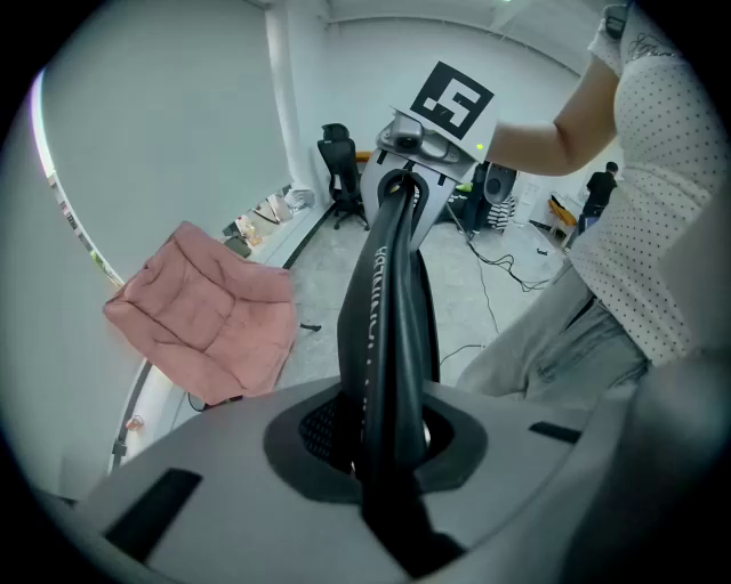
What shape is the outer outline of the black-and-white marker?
Square
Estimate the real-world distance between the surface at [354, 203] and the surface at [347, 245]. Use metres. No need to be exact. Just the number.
0.6
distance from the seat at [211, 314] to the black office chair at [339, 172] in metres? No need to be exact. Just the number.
1.7
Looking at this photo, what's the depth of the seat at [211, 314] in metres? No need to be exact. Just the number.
0.7
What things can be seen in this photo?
There is a pink padded chair, a black office chair, a gray gripper device with a black-and-white marker, some cables on the floor, and people.
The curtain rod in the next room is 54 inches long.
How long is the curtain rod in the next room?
54 inches
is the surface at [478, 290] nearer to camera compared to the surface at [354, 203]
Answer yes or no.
Yes.
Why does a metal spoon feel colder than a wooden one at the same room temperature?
Metal conducts heat away from your hand faster than wood does.
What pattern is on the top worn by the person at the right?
Small dark polka dots
